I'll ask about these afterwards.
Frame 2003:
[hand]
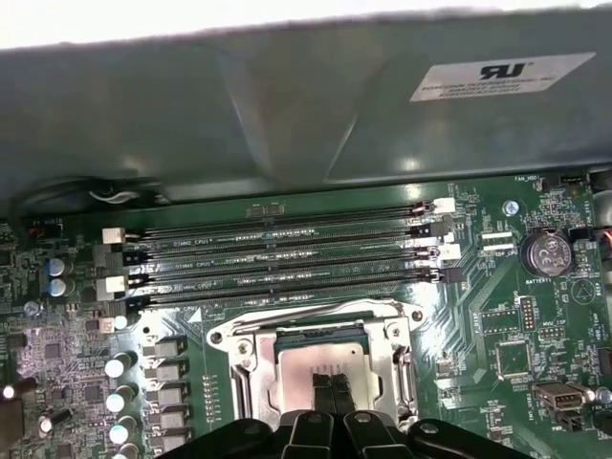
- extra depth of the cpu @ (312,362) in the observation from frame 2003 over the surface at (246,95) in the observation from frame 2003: 3.6 in
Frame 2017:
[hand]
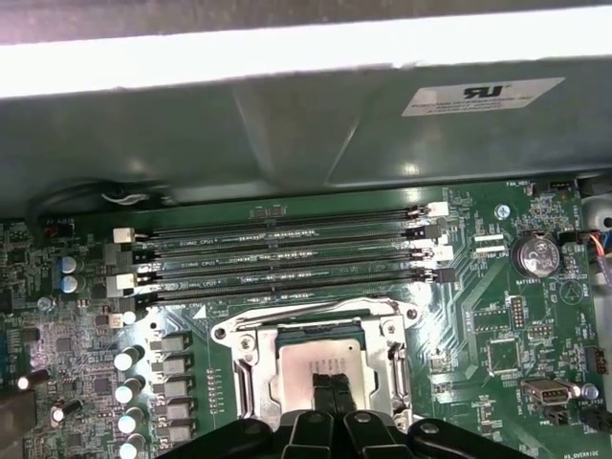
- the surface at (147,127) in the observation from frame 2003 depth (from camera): 3.6 in
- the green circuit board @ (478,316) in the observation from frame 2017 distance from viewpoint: 7.4 in
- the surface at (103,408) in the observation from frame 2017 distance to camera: 7.0 in
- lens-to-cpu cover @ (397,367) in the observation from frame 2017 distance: 7.1 in
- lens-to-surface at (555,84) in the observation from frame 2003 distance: 3.1 in
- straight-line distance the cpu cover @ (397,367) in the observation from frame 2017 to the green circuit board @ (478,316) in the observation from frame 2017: 1.9 in
